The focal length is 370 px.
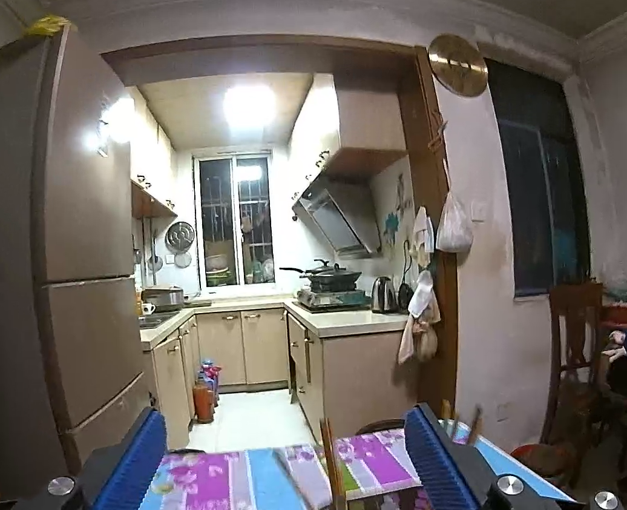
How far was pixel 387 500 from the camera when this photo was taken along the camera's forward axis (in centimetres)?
32.3

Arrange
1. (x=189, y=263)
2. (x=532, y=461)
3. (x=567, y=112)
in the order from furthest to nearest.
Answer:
(x=189, y=263), (x=567, y=112), (x=532, y=461)

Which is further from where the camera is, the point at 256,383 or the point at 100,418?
the point at 256,383

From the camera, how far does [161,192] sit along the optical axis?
2716mm

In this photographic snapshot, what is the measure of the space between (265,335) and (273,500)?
2650mm

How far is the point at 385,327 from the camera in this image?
5.823ft

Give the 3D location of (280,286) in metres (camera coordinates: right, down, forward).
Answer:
(-0.324, 0.306, 3.657)

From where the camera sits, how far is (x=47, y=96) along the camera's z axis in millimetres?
683

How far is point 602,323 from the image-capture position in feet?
5.24

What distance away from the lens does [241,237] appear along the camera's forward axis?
3707 mm

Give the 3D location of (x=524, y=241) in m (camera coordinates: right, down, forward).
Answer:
(1.099, -0.101, 1.727)

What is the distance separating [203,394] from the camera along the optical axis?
2.48 meters

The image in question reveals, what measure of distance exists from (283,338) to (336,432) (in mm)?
1443

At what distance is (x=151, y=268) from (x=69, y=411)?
2.86 metres

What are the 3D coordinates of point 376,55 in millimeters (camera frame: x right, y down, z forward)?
(311, -962, 1591)

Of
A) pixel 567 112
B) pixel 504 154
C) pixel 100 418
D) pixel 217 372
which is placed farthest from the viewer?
pixel 217 372

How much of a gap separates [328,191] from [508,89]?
1.32 metres

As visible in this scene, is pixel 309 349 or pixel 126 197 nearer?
pixel 126 197

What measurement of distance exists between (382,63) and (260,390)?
2725 mm

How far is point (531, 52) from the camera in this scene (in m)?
1.76

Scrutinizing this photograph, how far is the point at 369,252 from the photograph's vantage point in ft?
7.89

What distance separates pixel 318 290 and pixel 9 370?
199.2cm

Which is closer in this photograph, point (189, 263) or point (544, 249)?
point (544, 249)
